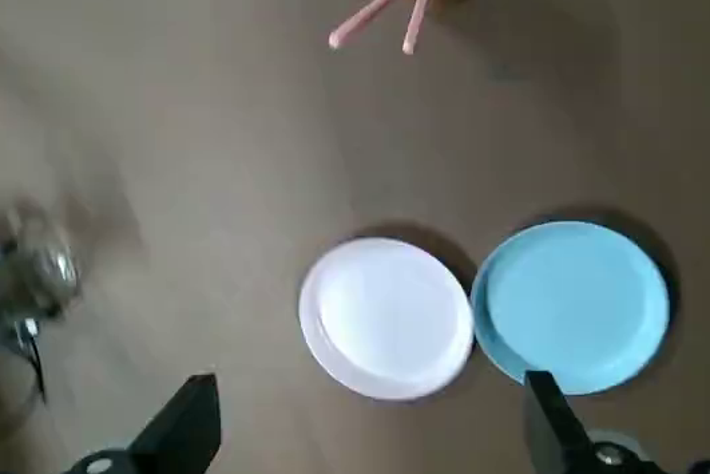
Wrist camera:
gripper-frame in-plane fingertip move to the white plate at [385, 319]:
left: 1 centimeter; down: 12 centimeters
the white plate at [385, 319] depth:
56 centimeters
